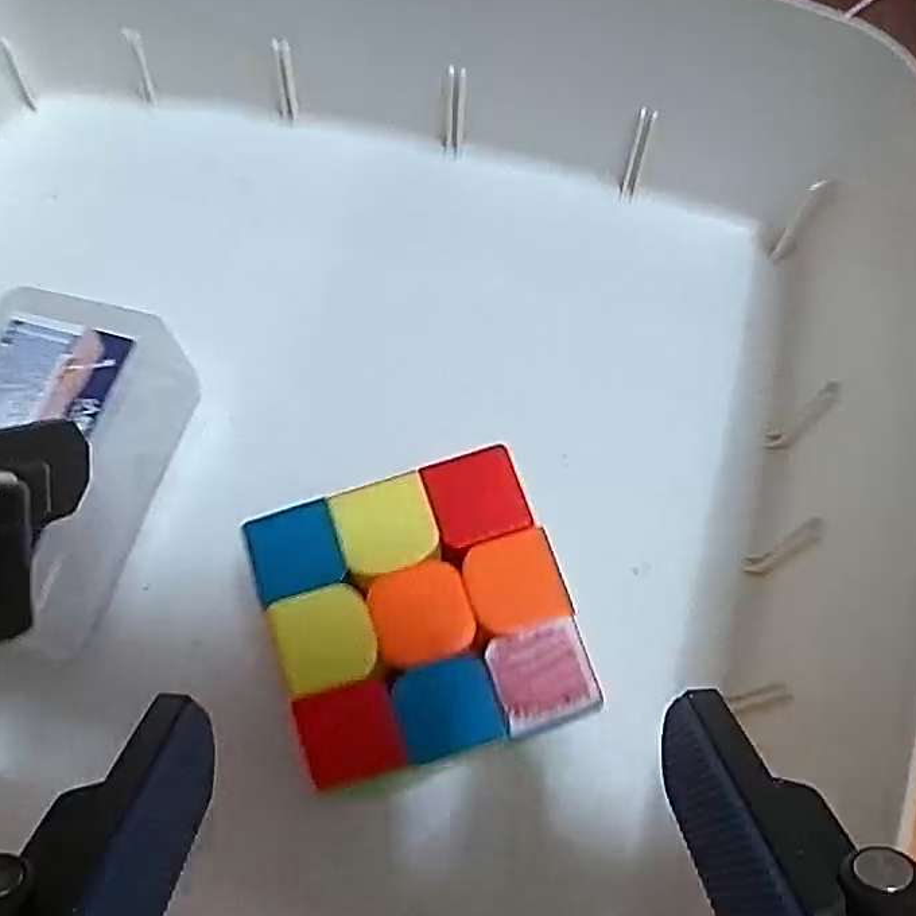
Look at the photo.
Find the true width of the cube @ <420, 608>. Answer in millimetres. Number only.

17

